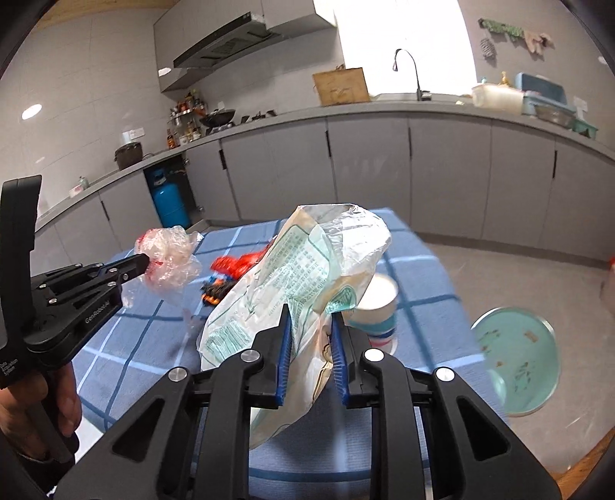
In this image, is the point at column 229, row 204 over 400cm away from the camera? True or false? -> False
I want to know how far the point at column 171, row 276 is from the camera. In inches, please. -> 7.1in
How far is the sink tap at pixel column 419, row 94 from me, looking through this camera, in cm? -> 113.7cm
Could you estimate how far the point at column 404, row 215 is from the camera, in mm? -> 1227mm
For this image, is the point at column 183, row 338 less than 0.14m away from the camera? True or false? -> False
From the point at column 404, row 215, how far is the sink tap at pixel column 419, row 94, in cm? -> 82.0cm
